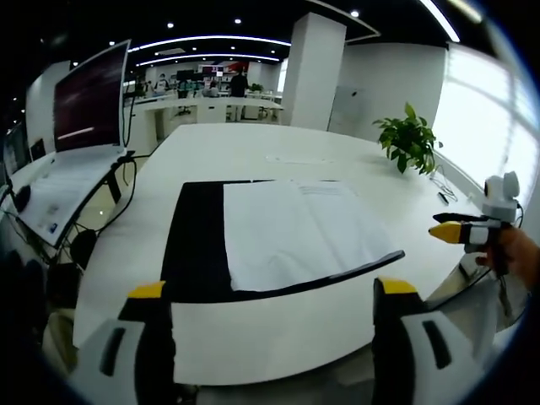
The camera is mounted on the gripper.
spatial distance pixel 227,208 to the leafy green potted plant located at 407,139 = 88.1cm
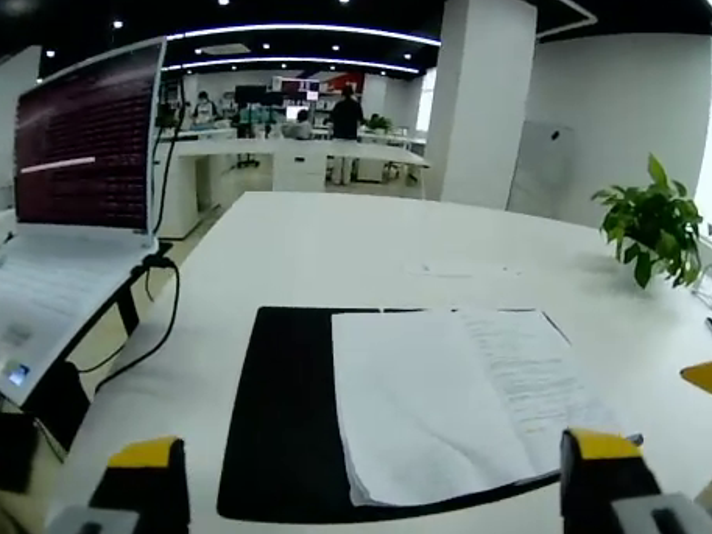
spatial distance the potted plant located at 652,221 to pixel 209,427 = 105.3cm
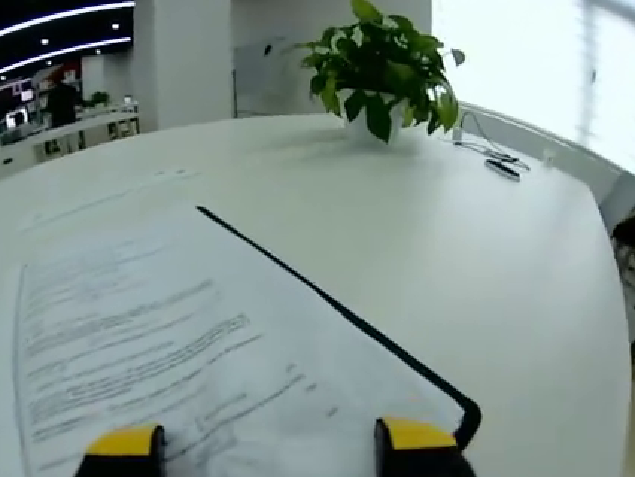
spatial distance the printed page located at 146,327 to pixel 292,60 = 307.1cm
